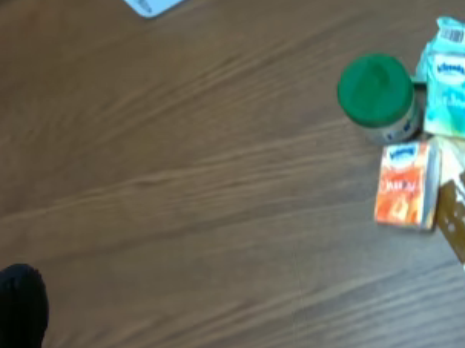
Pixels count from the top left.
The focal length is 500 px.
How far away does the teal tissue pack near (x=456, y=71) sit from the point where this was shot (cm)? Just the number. 44.0
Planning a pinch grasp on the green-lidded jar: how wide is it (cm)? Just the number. 6.3
